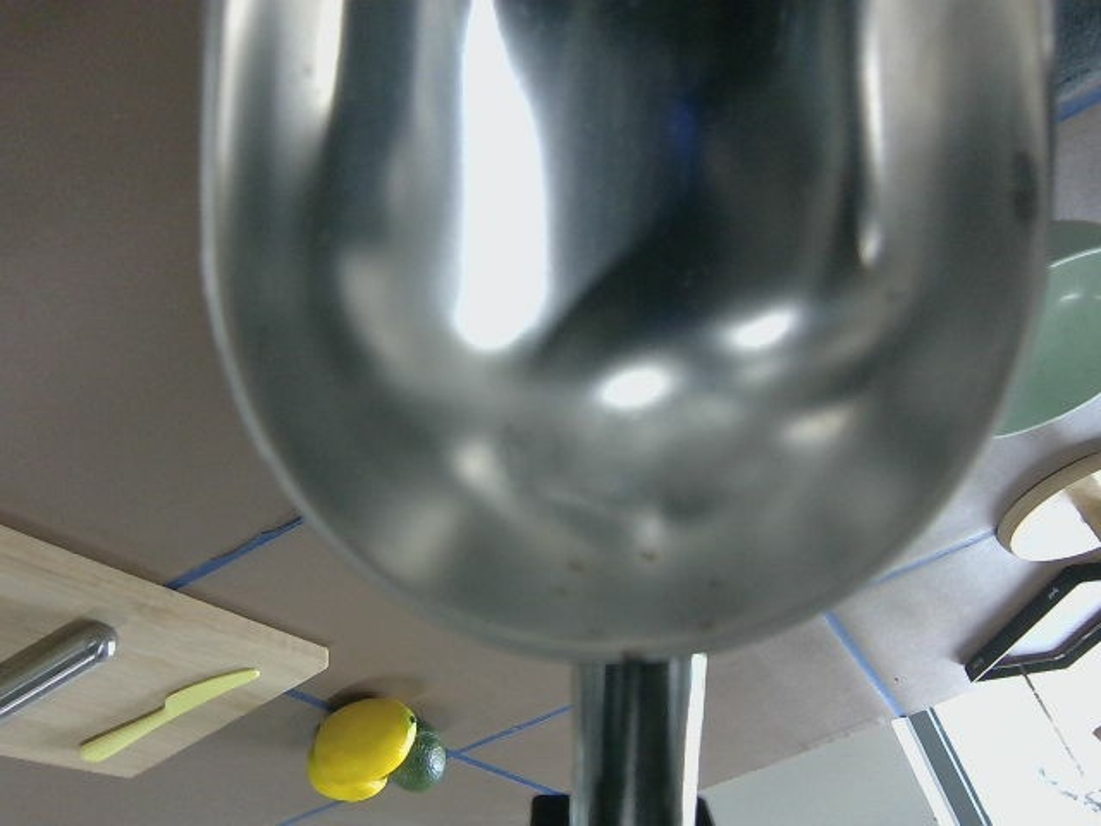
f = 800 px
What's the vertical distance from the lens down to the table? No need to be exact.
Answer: The camera is 31cm above the table.
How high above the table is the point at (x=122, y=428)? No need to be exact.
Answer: The point at (x=122, y=428) is 0cm above the table.
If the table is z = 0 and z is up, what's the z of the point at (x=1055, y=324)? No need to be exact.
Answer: Relative to the table, the height of the point at (x=1055, y=324) is 2cm.
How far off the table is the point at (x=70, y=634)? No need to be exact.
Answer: The point at (x=70, y=634) is 2cm above the table.
